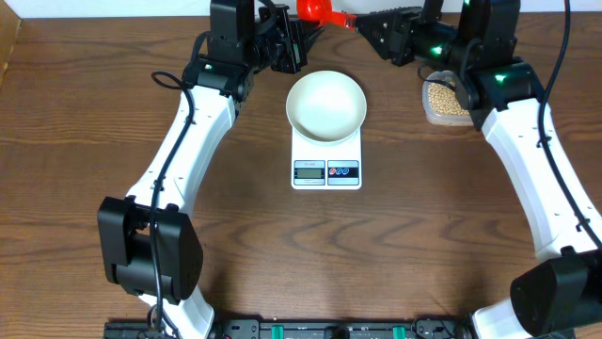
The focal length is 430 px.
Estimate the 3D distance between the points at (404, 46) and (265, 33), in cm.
20.5
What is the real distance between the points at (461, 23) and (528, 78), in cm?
10.6
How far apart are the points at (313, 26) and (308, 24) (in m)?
0.017
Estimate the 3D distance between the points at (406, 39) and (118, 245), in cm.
44.3
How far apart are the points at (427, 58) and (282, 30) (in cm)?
22.0
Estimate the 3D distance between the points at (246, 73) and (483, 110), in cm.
30.3
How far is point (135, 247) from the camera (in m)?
0.482
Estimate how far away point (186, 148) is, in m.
0.492
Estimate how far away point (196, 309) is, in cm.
62.2
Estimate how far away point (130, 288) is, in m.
0.494
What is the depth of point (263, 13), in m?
0.676
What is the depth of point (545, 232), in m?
0.441
